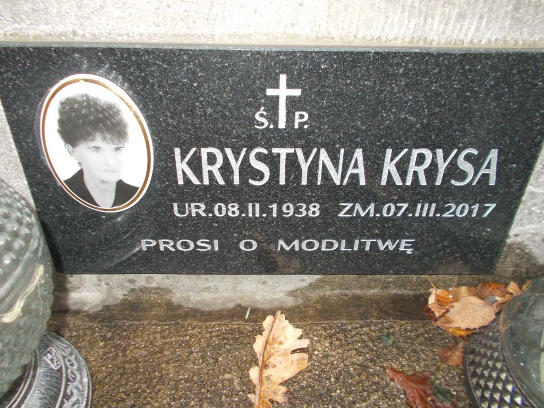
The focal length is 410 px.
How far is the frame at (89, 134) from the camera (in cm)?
30.5
